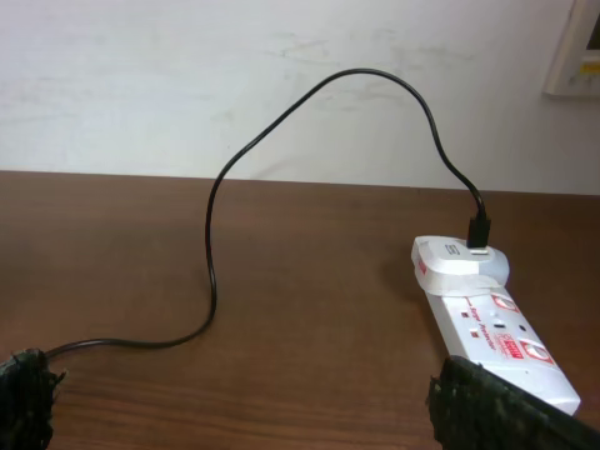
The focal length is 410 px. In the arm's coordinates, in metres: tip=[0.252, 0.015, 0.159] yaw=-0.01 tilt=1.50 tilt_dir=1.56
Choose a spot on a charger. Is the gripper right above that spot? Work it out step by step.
Charger: pixel (463, 265)
Going straight down, the gripper lands: below the image
Error right in the image ≈ 0.184 m
Error up in the image ≈ 0.225 m
Image right, in the arm's axes = (cos(yaw), sin(yaw)) = (cos(-0.01), sin(-0.01)) = (1.000, -0.010)
Image up, in the arm's axes = (-sin(yaw), cos(yaw)) = (0.010, 1.000)
Move = error right × image right + error up × image up = 0.184 × (1.000, -0.010) + 0.225 × (0.010, 1.000) = (0.186, 0.223) m
Target = tip + move = (0.252, 0.015) + (0.186, 0.223) = (0.438, 0.238) m
Distance to move = √(0.186² + 0.223²) = 0.290 m
Lined up (within 0.02 m)? 0.290 ≥ 0.02, so no
